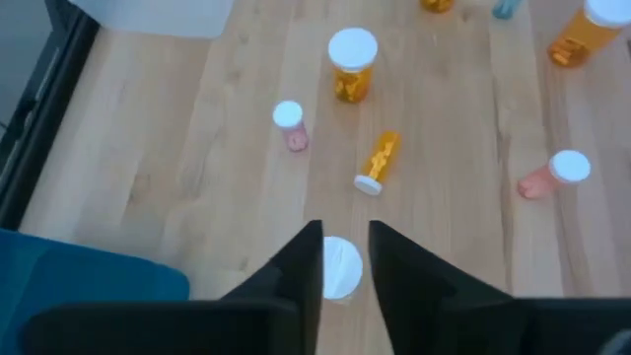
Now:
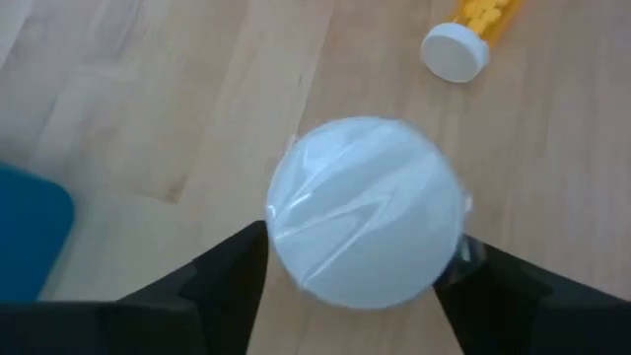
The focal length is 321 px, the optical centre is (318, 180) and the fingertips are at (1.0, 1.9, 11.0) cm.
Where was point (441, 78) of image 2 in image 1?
[366, 193]
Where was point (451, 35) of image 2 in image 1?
[363, 181]
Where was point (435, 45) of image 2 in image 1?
[359, 184]
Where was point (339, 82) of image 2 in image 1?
[318, 197]
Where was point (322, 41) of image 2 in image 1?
[307, 178]
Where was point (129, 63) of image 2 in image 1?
[204, 196]
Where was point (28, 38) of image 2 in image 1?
[138, 188]
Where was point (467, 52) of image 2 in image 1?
[372, 188]
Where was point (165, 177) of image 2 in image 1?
[238, 257]
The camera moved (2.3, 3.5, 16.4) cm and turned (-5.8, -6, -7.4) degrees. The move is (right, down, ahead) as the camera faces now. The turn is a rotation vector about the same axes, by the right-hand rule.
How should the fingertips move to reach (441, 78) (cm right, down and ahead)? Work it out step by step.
In image 1: (366, 193)
Lens distortion: small
Without the rotation = (366, 193) rotated by (5.8, 6, 7.4) degrees = (401, 169)
Disparity in y = 169 − 78 = 91 px
Pixels from centre = 169 − 180 = -11 px
Depth = (focal length × move down − pixels from centre × move ahead) ÷ disparity = (321 × 3.5 − (-11) × 16.4) ÷ 91 = (1123.5 − (-180.4)) ÷ 91 = 1303.9 ÷ 91 = 14.3 cm
Right of the camera = (x − centre x) × depth ÷ focal length = (441 − 318) × 14.3 ÷ 321 = 5.5 cm
Down from the camera = (y − centre y) × depth ÷ focal length = (78 − 180) × 14.3 ÷ 321 = -4.5 cm
Offset = (right, down, depth) − fingertips = (5.5, -4.5, 14.3) − (1.0, 1.9, 11.0) = (4.5, -6.4, 3.3) cm
Between the fingers? no
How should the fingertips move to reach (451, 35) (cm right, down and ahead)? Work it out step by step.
In image 1: (363, 181)
Lens distortion: small
Without the rotation = (363, 181) rotated by (5.8, 6, 7.4) degrees = (400, 156)
Disparity in y = 156 − 35 = 121 px
Pixels from centre = 156 − 180 = -24 px
Depth = (focal length × move down − pixels from centre × move ahead) ÷ disparity = (321 × 3.5 − (-24) × 16.4) ÷ 121 = (1123.5 − (-393.6)) ÷ 121 = 1517.1 ÷ 121 = 12.5 cm
Right of the camera = (x − centre x) × depth ÷ focal length = (451 − 318) × 12.5 ÷ 321 = 5.2 cm
Down from the camera = (y − centre y) × depth ÷ focal length = (35 − 180) × 12.5 ÷ 321 = -5.6 cm
Offset = (right, down, depth) − fingertips = (5.2, -5.6, 12.5) − (1.0, 1.9, 11.0) = (4.2, -7.5, 1.5) cm
Between the fingers? no
